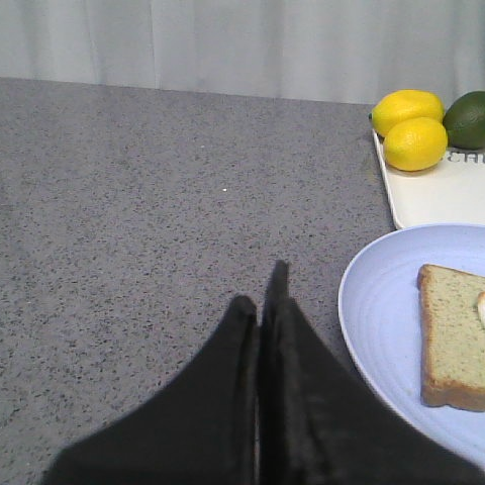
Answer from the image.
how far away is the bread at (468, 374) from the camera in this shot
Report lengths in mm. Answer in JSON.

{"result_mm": 294}

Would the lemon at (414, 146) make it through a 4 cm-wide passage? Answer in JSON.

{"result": false}

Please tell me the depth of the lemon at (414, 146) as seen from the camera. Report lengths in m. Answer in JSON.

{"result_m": 0.514}

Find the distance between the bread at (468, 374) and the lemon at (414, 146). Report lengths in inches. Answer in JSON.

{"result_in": 11.0}

